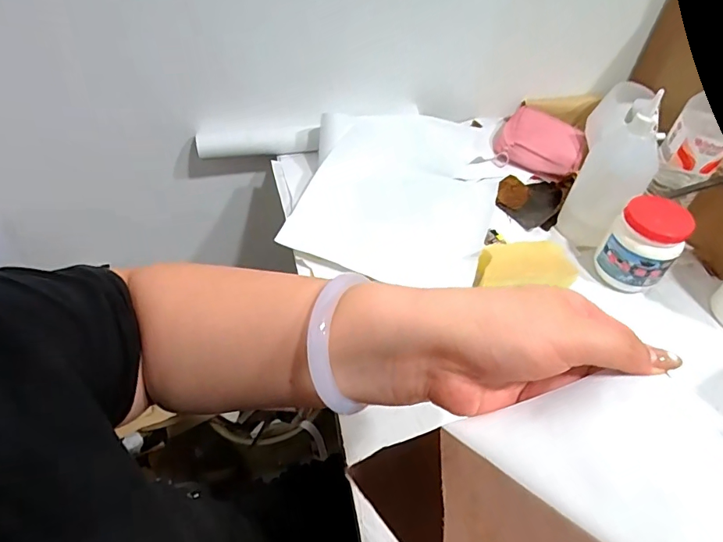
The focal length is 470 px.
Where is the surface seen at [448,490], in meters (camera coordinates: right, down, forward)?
(0.046, 0.116, 0.251)

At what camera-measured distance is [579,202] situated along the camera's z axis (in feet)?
2.00

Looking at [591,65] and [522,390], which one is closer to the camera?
[522,390]

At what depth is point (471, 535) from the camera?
0.24 metres

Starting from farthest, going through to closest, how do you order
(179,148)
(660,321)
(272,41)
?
1. (179,148)
2. (660,321)
3. (272,41)

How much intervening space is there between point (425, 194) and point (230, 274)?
39.8 centimetres

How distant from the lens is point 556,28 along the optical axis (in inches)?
28.62

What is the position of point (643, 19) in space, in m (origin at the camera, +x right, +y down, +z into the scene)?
(0.429, -0.381, 0.719)

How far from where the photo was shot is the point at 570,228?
2.070ft

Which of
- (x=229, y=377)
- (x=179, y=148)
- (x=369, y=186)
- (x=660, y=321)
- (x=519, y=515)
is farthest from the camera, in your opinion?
(x=179, y=148)

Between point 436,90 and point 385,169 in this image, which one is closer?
point 385,169

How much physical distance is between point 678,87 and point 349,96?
0.51 m

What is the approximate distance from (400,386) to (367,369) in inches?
0.82

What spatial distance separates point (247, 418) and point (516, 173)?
2.168ft

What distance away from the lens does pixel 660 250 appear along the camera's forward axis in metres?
0.52

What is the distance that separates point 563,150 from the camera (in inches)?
28.53

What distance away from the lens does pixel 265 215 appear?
0.83 m

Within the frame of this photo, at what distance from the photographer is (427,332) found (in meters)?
0.24

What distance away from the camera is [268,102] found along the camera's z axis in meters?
0.64

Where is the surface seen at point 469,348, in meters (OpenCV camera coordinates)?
(0.054, 0.039, 0.236)

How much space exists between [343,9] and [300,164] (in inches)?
10.55

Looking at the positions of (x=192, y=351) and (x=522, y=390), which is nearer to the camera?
(x=522, y=390)

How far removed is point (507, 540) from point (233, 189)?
2.290 ft
